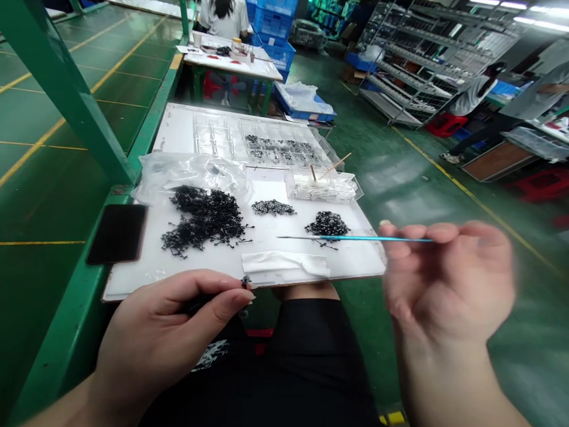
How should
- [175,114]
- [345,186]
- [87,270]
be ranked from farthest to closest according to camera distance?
[175,114] > [345,186] > [87,270]

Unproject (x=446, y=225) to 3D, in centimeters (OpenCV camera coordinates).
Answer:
(12.9, 1.3, 17.1)

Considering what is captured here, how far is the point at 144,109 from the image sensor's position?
2.322 ft

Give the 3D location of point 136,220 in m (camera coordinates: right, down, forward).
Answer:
(-0.301, 0.020, 0.391)

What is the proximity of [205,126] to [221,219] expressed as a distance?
529mm

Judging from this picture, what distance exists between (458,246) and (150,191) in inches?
20.39

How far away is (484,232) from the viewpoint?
0.16 metres

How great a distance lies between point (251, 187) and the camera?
1.853 ft

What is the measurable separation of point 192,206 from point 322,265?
33.8cm

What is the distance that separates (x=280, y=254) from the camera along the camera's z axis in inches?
17.07

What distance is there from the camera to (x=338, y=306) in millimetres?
474

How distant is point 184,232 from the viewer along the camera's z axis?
404 mm

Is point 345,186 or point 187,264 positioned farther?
point 345,186

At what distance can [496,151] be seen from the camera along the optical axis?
287.4 centimetres

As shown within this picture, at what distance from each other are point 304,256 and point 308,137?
700mm

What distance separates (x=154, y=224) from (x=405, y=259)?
435 mm

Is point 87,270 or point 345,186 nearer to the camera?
point 87,270

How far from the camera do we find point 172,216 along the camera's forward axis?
42.1cm

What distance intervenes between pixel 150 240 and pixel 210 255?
123mm

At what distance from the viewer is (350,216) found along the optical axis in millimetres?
596

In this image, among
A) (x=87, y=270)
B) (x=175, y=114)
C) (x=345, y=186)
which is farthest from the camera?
(x=175, y=114)

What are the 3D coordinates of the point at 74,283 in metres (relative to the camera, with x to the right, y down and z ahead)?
(-0.343, 0.151, 0.300)
